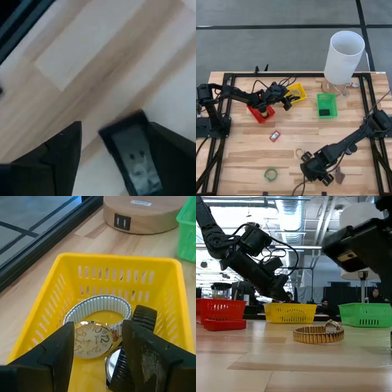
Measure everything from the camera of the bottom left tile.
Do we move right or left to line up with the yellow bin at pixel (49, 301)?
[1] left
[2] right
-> 1
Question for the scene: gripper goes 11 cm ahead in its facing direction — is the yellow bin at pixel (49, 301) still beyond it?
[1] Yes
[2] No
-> 2
